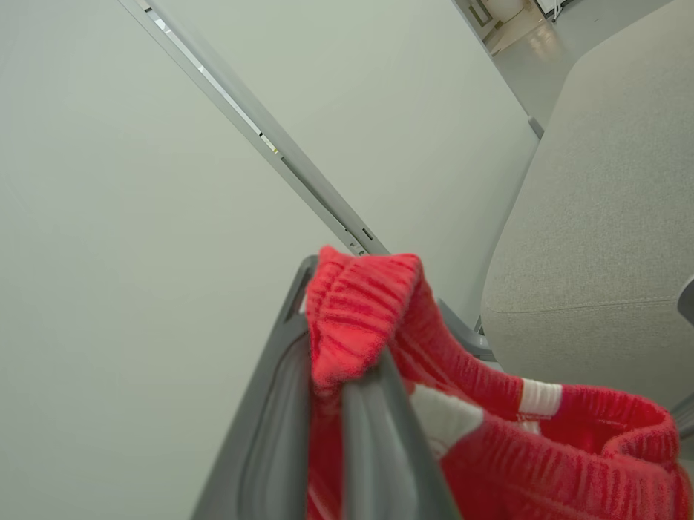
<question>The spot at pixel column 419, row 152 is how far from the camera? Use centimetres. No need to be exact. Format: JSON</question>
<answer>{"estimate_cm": 101}</answer>
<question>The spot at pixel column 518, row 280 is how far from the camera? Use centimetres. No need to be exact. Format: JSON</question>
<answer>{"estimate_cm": 62}</answer>
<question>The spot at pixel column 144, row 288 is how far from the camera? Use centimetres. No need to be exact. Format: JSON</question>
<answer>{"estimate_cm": 56}</answer>
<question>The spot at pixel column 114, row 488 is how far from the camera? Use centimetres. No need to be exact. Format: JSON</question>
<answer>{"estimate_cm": 49}</answer>
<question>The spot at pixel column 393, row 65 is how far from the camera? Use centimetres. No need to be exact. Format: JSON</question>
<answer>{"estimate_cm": 101}</answer>
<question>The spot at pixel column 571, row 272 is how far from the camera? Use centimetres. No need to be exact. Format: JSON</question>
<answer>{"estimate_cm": 55}</answer>
